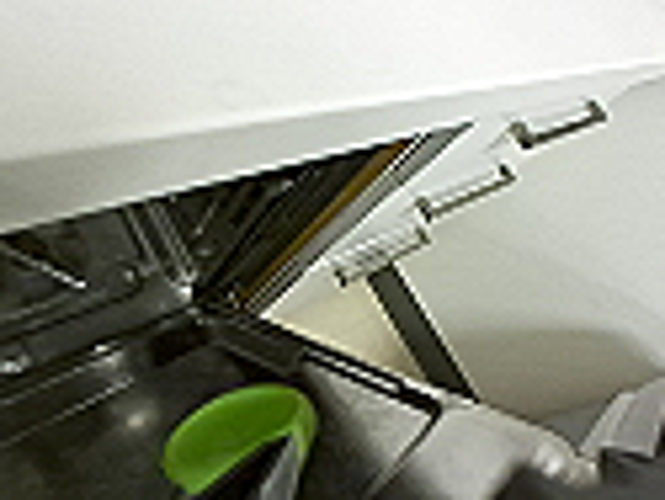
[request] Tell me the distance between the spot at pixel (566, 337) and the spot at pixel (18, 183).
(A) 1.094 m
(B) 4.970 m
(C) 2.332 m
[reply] (A) 1.094 m
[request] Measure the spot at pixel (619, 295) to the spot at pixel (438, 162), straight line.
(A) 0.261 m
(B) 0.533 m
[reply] (B) 0.533 m
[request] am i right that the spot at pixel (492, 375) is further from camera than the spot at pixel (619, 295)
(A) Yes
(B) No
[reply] (A) Yes
